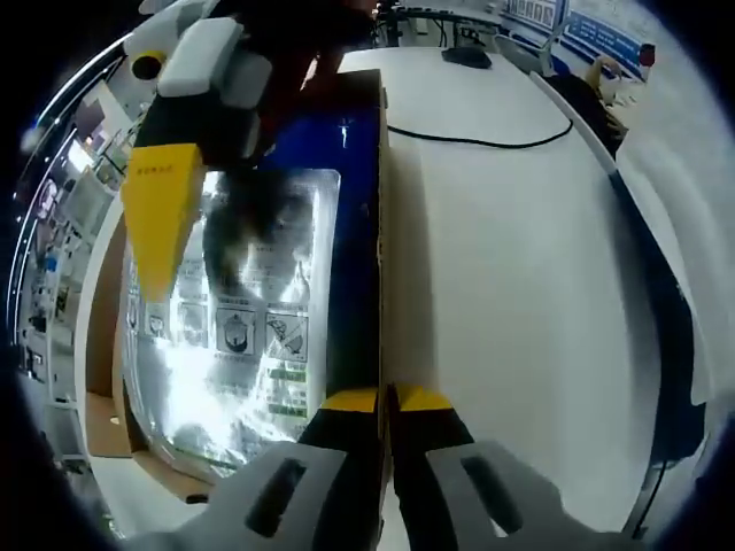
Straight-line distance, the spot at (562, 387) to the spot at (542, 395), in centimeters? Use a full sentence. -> Taking depth into account, the spot at (562, 387) and the spot at (542, 395) are 1.9 cm apart.
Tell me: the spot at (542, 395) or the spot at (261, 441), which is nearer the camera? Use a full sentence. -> Of the spot at (542, 395) and the spot at (261, 441), the lower depth value goes to the spot at (261, 441).
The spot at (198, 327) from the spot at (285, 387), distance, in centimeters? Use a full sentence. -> As the crow flies, the spot at (198, 327) to the spot at (285, 387) is 5.4 cm.
